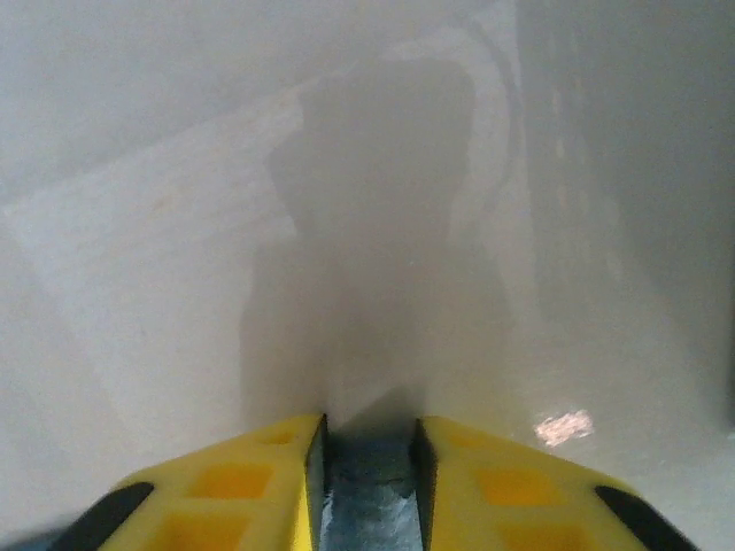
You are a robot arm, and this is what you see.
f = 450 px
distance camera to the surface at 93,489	100mm
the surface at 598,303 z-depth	83mm
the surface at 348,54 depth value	72mm
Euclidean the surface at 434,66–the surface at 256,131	31mm
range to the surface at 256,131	76mm
